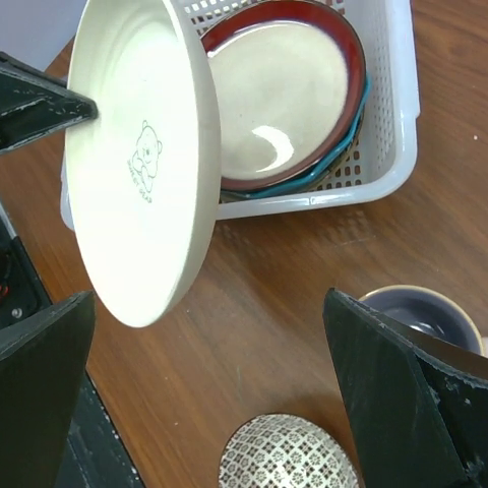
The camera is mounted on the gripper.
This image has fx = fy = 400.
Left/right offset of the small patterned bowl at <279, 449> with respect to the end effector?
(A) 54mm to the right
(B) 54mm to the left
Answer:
(A)
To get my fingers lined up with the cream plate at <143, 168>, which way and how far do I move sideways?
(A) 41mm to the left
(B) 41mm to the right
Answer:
(A)
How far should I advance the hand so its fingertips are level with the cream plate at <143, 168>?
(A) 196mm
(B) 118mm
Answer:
(B)
